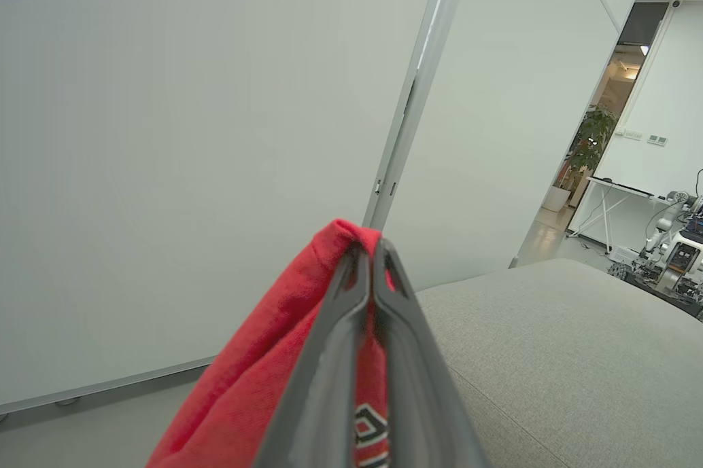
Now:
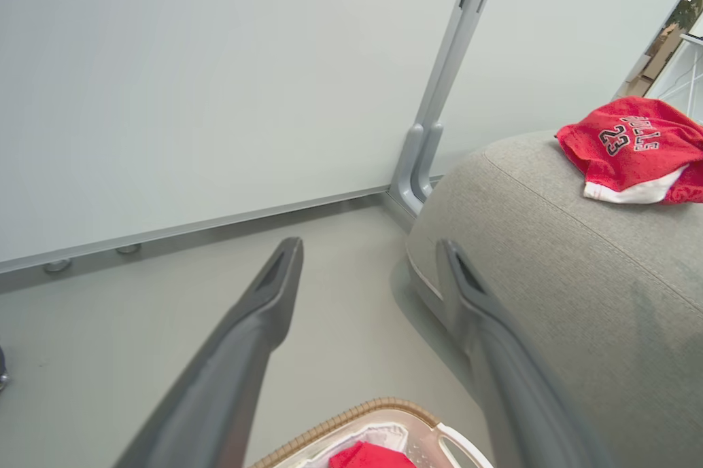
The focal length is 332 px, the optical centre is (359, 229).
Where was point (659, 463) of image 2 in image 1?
out of view
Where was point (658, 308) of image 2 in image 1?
[518, 452]
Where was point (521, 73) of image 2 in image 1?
[436, 230]
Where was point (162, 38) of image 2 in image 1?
[130, 233]
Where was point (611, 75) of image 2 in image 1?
[518, 223]
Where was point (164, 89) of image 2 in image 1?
[126, 268]
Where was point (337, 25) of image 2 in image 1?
[274, 214]
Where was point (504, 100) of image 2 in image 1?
[425, 250]
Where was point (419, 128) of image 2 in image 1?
hidden
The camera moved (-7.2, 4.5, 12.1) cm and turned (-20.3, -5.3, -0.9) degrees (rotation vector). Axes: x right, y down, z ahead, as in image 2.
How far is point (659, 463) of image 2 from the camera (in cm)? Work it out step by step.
Match in image 1: out of view, so can't triangulate
Depth by eye ≈ 32.3 cm
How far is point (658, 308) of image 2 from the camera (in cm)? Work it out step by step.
Match in image 1: (518, 452)
Lens distortion: too large to triangulate
Depth by eye ≈ 32.1 cm
